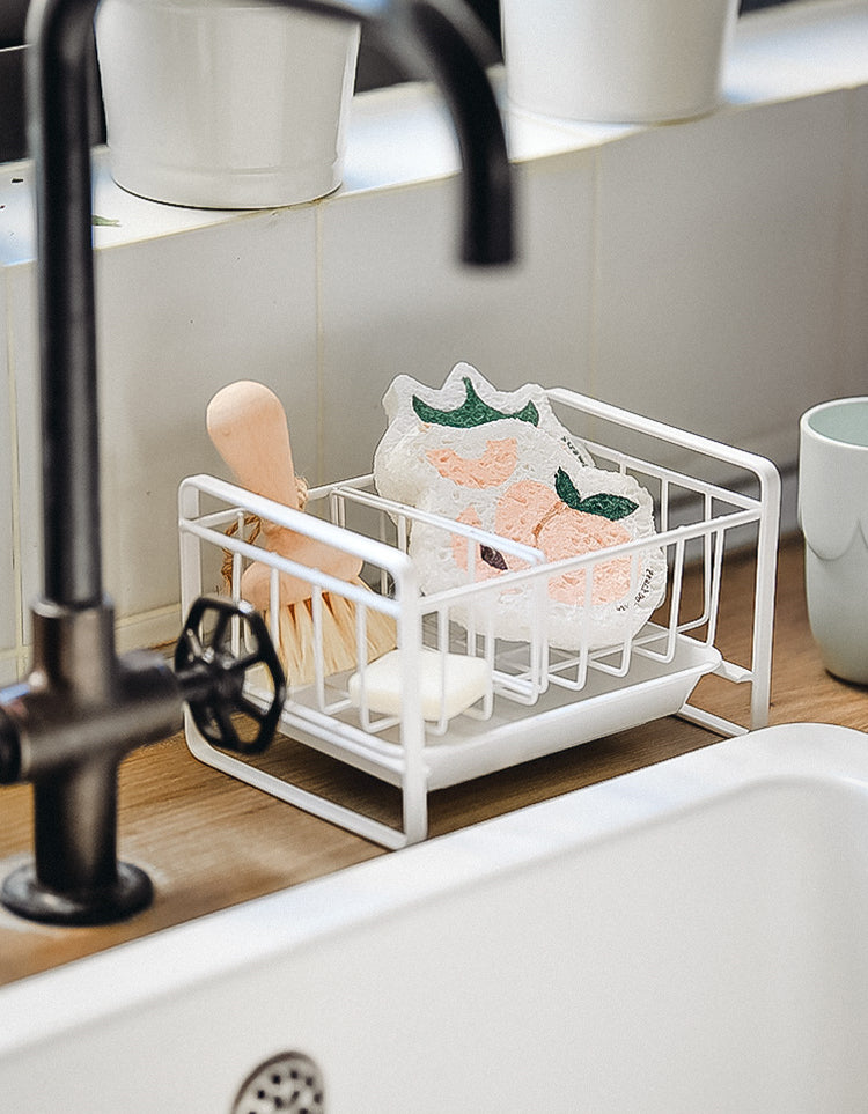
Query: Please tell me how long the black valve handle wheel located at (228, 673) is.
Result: 54 millimeters.
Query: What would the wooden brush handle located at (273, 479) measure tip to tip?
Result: 82 millimeters.
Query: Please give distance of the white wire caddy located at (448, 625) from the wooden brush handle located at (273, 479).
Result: 95 millimeters.
